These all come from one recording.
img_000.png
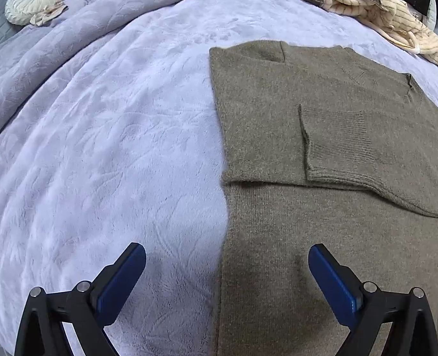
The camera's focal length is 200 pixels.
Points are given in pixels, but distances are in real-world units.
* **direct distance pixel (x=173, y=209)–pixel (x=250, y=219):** 0.059 m
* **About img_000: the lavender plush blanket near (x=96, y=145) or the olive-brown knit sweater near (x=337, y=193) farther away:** the lavender plush blanket
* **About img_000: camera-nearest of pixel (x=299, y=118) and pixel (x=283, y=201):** pixel (x=283, y=201)
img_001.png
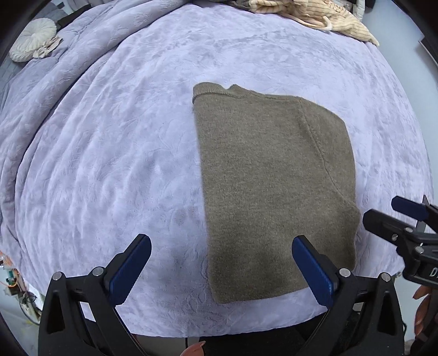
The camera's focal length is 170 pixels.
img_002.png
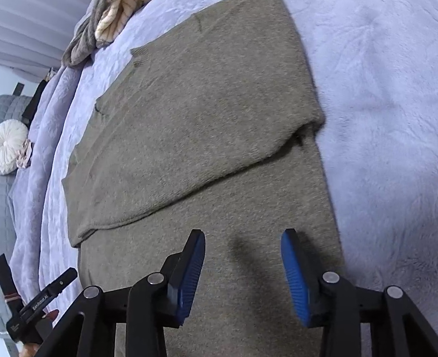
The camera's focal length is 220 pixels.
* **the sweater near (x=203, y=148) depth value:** 0.176 m
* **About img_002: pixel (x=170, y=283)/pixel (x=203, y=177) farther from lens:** pixel (x=203, y=177)
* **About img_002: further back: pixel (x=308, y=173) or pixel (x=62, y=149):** pixel (x=62, y=149)
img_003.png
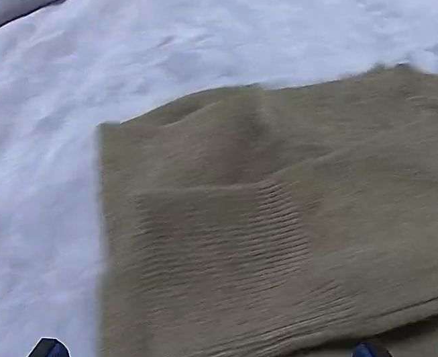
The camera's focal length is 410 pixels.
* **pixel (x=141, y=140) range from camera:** 0.227 m
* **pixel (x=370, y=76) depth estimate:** 0.264 m
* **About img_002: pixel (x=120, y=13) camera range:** 0.356 m
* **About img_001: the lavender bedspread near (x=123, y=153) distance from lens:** 0.237 m
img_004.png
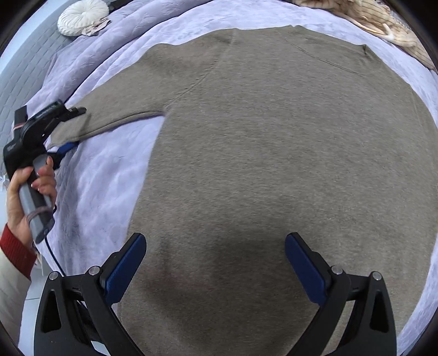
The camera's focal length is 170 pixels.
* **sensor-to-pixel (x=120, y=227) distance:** 0.174 m
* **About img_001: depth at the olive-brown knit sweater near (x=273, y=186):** 0.179 m
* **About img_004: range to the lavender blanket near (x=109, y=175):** 0.197 m
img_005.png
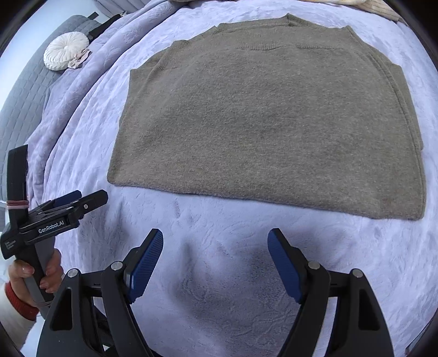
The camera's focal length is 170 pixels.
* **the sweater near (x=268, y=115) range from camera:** 0.162 m
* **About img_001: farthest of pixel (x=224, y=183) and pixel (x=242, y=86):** pixel (x=242, y=86)
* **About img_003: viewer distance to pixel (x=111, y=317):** 0.167 m
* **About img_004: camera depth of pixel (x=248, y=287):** 0.122 m
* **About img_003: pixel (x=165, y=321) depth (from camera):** 0.166 m
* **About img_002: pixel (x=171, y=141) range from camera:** 0.204 m
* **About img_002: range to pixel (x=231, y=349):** 0.127 m
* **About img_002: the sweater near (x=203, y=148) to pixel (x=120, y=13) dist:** 0.431 m
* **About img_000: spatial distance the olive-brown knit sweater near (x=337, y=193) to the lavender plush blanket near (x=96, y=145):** 0.225 m
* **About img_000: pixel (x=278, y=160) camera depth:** 0.152 m
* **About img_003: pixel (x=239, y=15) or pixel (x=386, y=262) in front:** pixel (x=386, y=262)
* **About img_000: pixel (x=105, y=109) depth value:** 0.181 m
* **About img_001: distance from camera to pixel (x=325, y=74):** 0.263 m
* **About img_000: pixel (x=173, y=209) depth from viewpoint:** 0.149 m
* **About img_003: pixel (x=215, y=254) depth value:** 0.186 m
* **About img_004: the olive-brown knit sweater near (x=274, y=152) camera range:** 0.144 m
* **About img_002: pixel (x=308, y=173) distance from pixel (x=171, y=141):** 0.131 m
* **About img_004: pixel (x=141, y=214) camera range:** 0.164 m
